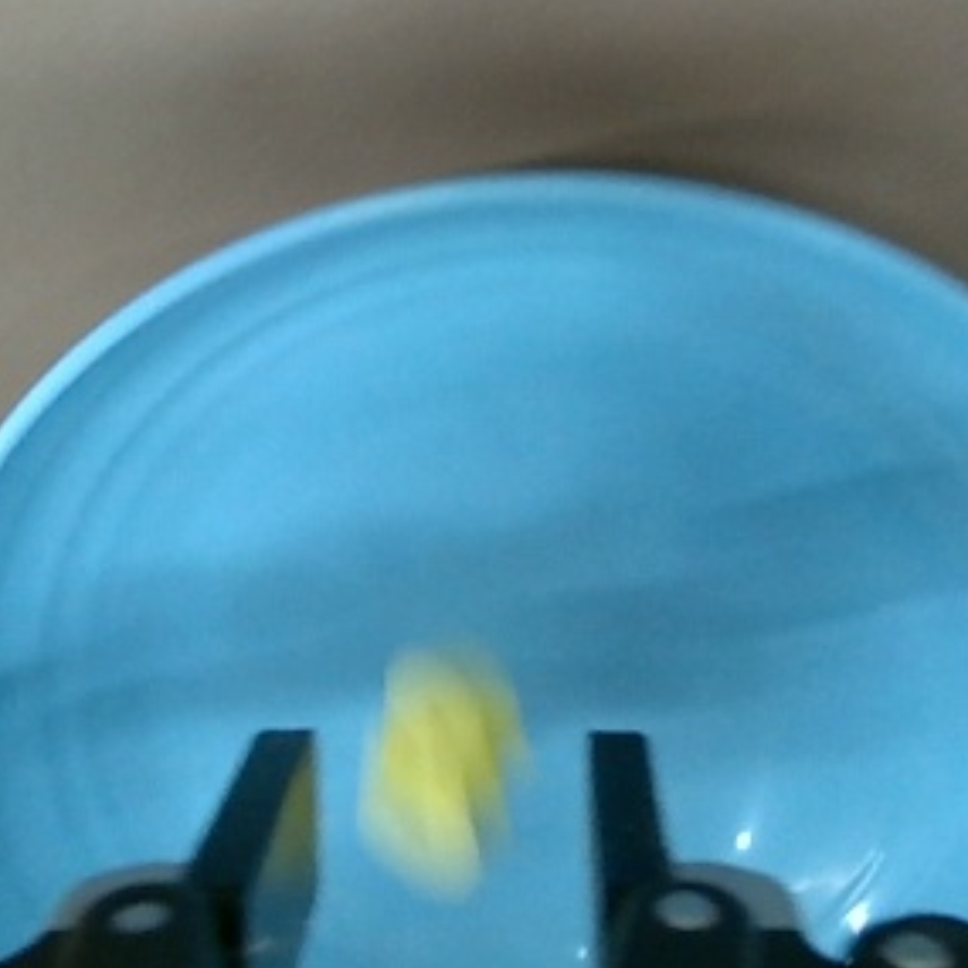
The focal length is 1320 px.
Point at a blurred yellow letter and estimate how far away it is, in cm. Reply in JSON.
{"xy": [446, 769], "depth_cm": 20.8}
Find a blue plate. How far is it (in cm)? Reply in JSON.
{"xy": [793, 463], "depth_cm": 19.4}
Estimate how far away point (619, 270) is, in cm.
18.2
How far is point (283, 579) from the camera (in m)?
0.20
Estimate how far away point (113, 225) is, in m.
0.19
